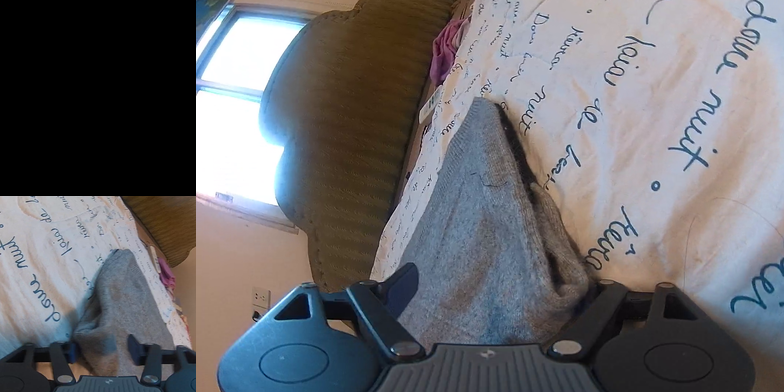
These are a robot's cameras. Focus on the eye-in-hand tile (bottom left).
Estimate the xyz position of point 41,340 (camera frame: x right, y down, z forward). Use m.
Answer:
(-0.046, 0.036, 0.107)

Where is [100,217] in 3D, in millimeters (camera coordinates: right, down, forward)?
(4, -163, 285)

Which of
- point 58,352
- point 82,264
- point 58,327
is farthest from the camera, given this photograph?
point 82,264

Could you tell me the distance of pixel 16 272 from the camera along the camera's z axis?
0.352ft

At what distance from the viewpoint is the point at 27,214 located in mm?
130

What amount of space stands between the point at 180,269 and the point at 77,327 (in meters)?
2.205

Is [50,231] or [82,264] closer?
[50,231]

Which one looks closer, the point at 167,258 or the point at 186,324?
the point at 186,324

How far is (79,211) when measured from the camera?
0.224 m

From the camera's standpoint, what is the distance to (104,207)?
33.0 cm

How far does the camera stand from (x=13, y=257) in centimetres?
10.8

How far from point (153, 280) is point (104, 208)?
0.945 ft

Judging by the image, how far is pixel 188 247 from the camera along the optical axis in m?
1.442

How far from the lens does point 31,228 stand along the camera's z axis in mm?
132

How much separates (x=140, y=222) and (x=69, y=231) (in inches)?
40.22

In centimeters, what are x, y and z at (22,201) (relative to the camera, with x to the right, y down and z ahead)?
(-8.8, -10.6, 12.7)

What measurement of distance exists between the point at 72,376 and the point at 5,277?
0.287 feet

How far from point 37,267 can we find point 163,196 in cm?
104.7

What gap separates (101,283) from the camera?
0.189m

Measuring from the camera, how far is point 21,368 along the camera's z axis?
61 mm

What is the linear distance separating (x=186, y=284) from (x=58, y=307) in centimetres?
218.0

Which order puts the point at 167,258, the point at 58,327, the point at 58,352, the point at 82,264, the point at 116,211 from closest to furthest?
the point at 58,352 < the point at 58,327 < the point at 82,264 < the point at 116,211 < the point at 167,258

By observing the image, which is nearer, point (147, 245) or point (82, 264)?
point (82, 264)
